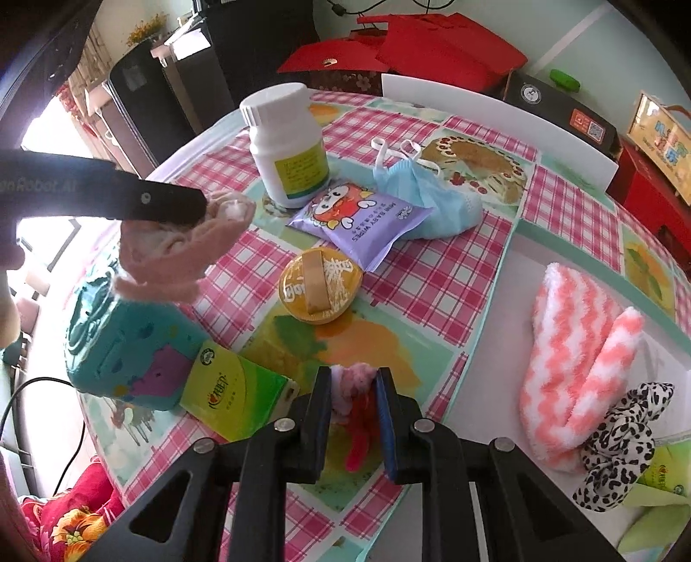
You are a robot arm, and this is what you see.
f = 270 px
**When you look at this photo, can you tell me which of the two, the point at [227, 421] or the point at [410, 81], is positioned farther away from the camera that took it? Use a full sentence.**
Ranking the point at [227, 421] and the point at [410, 81] by depth, the farther comes out as the point at [410, 81].

**camera to the point at [334, 400] distance pls
Report lengths in m. Tell me briefly.**
The depth at the point at [334, 400] is 0.111 m.

**Where along the depth axis is the point at [380, 530], counting from the camera, in m? Tell me briefly.**
The depth of the point at [380, 530] is 0.101 m.

**I'm trying to tell which is farther from the camera, the point at [374, 278] or the point at [365, 440]. Use a full sentence.**
Of the point at [374, 278] and the point at [365, 440], the one farther from the camera is the point at [374, 278].

**What is the Euclidean distance between the point at [286, 91] and the point at [374, 278], in m? Use a full sentence.**
The actual distance between the point at [286, 91] and the point at [374, 278] is close to 0.149 m.

**What's the camera depth reading for the point at [286, 91], in m? Use a full sentence.**
Seen from the camera, the point at [286, 91] lies at a depth of 0.136 m.

